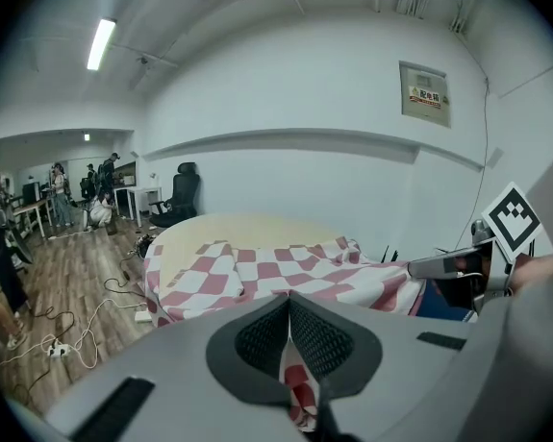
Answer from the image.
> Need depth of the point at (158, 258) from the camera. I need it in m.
0.416
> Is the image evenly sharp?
No, the image is somewhat soft, with the background people blurry and the right edge smeared.
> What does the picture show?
A wide-angle view from a gripper shows a rounded cream surface with a pink and white checkered cloth on it, in a white-walled room with a black chair and several people in the background.
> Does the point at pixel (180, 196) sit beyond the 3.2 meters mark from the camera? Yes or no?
no
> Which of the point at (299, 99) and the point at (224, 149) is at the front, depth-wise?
point at (299, 99)
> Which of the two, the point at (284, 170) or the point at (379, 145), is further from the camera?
point at (284, 170)
